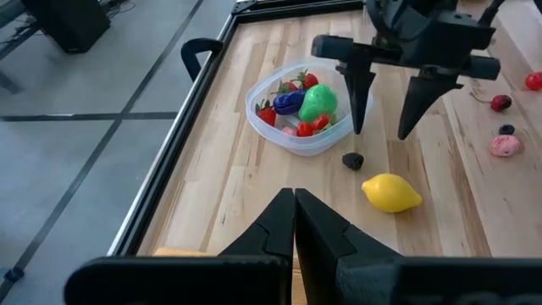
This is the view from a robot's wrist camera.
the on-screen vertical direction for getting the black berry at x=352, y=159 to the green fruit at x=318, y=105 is up
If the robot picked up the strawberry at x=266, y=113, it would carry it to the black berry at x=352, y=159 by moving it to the right in the frame.
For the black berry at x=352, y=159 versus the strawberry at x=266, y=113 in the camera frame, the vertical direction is down.
